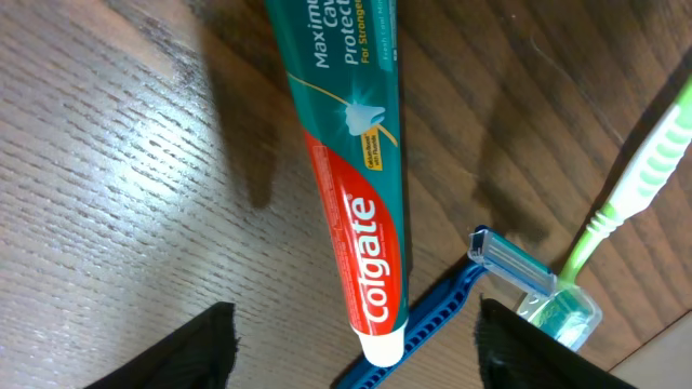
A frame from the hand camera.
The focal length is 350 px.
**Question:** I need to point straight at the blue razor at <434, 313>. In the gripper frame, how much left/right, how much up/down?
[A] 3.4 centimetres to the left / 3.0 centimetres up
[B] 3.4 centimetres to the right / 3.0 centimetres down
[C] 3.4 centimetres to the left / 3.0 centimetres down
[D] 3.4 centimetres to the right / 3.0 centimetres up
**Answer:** [B] 3.4 centimetres to the right / 3.0 centimetres down

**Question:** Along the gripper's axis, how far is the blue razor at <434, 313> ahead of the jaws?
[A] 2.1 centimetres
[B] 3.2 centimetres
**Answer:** [B] 3.2 centimetres

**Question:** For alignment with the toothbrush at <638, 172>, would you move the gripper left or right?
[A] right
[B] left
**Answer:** [A] right

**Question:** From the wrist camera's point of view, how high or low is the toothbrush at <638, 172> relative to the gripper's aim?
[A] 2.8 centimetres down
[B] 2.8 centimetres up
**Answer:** [B] 2.8 centimetres up

